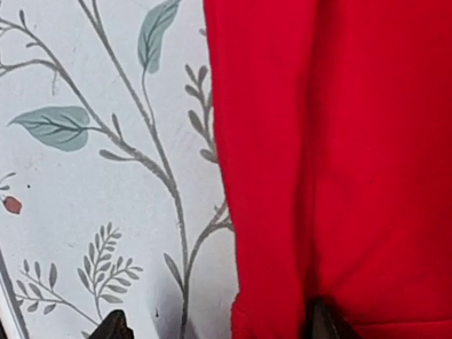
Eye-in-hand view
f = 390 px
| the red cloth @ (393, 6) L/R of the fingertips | Right |
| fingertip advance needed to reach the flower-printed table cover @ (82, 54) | 5.8 cm |
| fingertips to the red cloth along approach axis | 3.6 cm |
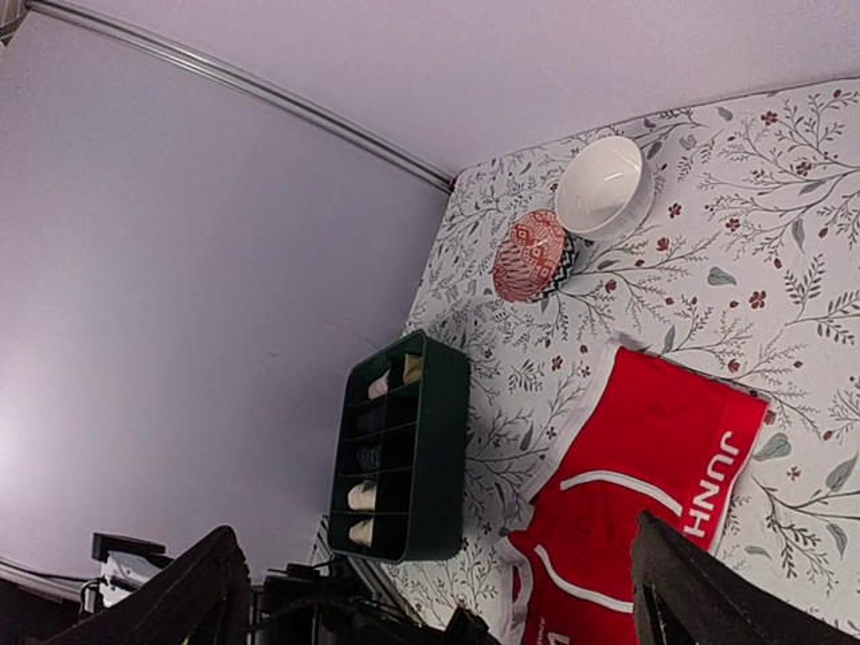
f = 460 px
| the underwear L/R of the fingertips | Right |
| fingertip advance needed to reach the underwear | 21.5 cm |
